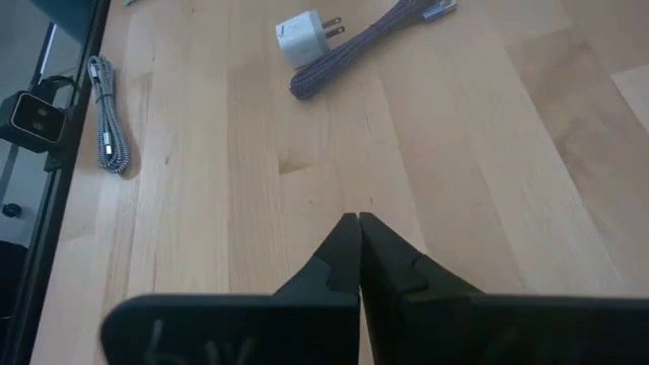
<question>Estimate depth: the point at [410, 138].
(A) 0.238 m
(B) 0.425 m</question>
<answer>A</answer>
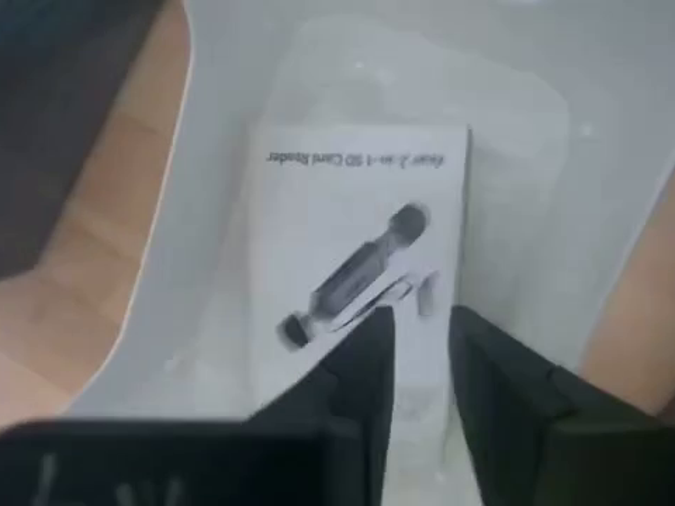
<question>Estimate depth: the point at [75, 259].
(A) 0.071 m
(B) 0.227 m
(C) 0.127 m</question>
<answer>B</answer>
